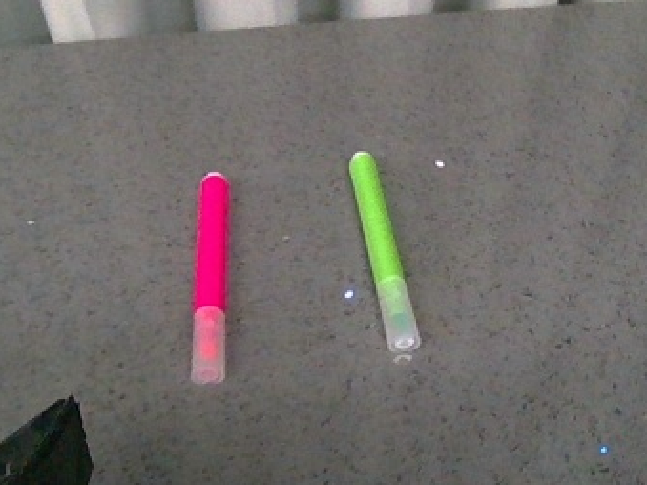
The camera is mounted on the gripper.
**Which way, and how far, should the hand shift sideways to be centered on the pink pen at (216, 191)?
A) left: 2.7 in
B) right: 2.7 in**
A

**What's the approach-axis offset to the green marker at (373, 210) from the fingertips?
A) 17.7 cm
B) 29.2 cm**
B

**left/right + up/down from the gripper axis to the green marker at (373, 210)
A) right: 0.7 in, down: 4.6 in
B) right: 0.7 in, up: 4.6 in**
A

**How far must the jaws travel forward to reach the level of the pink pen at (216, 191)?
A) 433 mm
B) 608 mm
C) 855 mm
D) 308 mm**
D

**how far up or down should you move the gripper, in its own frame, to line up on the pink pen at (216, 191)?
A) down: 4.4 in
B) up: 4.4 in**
A

